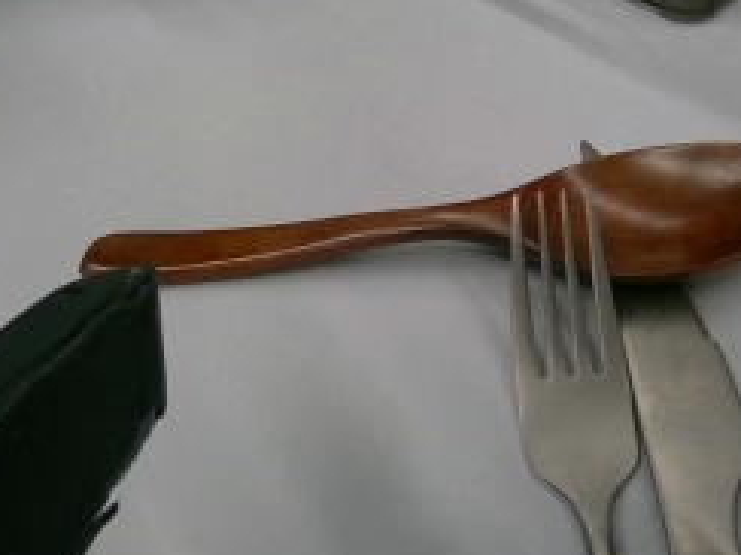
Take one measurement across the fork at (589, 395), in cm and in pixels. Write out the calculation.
Physical size ≈ 2.3 cm
Edge pixels: (521, 404), (629, 390)
Size in pixels = sqrt((629 - 521)^2 + (404 - 390)^2) = 109 px
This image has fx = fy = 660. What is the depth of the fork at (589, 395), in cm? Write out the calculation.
Depth = focal length * physical size / size in pixels = 660 * 2.3 / 109 = 13.9 cm
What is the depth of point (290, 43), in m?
0.25
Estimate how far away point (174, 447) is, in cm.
14.7
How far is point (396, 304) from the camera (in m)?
0.16
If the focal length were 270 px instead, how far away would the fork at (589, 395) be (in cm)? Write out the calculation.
Depth = focal length * physical size / size in pixels = 270 * 2.3 / 109 = 5.7 cm
